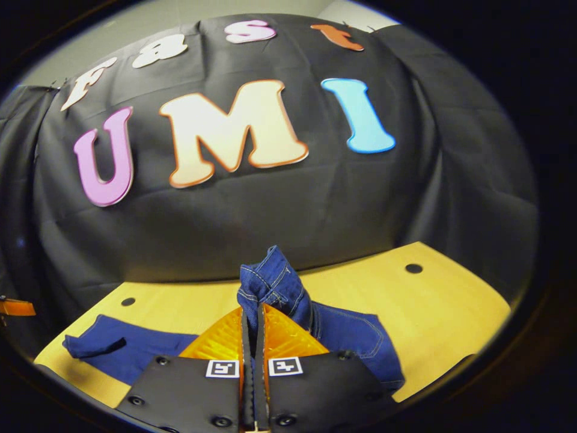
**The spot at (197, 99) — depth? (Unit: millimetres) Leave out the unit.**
406

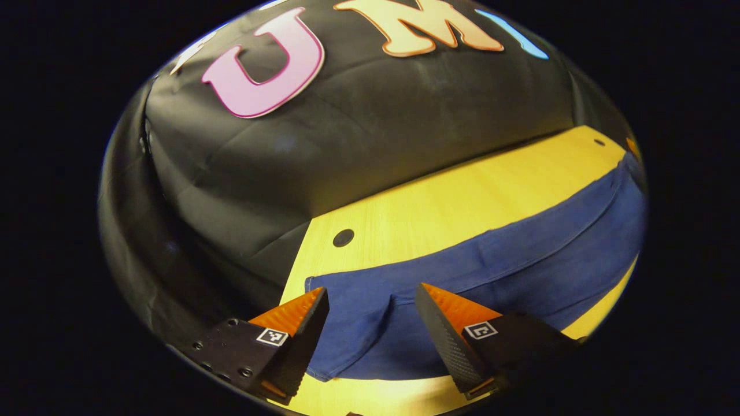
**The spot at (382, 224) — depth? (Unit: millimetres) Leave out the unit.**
388

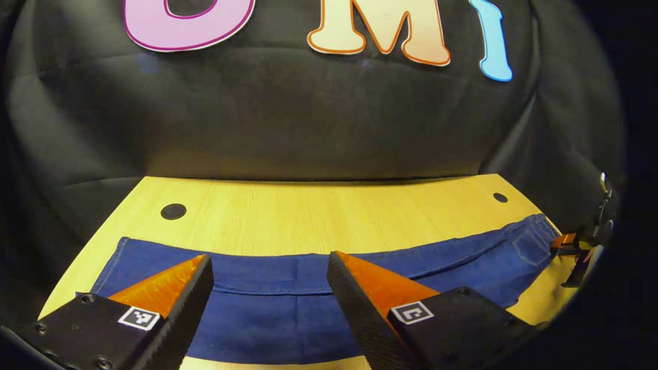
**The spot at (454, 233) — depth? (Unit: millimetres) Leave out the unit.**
469

